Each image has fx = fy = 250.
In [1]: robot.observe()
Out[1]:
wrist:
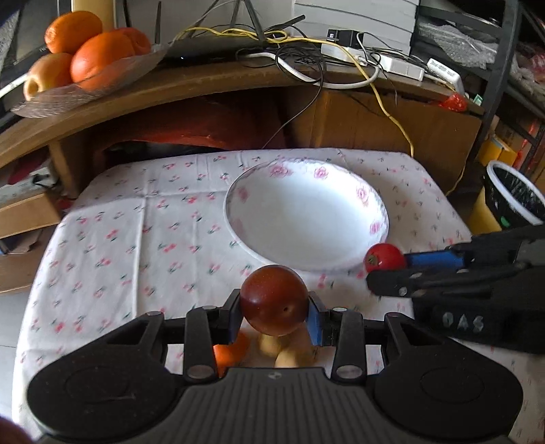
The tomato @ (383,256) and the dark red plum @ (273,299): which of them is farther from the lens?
The tomato.
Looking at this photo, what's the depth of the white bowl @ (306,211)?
30.4 centimetres.
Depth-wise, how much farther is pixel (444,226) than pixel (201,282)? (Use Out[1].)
6.8 centimetres.
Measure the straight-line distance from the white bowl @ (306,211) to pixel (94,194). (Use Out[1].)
30.7 centimetres.
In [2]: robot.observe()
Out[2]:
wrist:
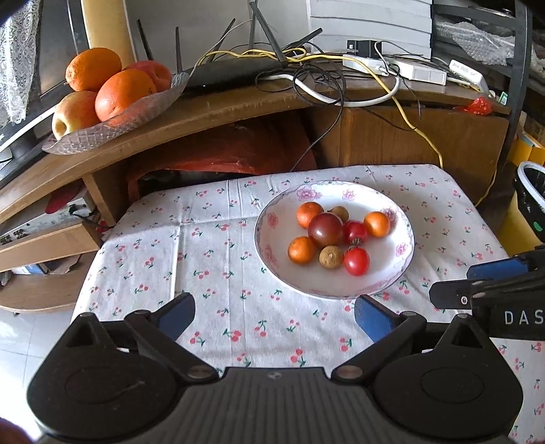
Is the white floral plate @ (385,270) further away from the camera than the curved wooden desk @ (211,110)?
No.
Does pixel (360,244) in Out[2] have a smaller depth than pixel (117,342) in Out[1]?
No.
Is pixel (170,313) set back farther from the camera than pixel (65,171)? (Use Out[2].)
No.
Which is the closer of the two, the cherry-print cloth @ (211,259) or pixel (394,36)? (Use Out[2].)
The cherry-print cloth @ (211,259).
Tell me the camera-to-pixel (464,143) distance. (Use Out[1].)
44.9 centimetres.
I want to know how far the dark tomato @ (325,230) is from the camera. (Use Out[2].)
26.9 centimetres.
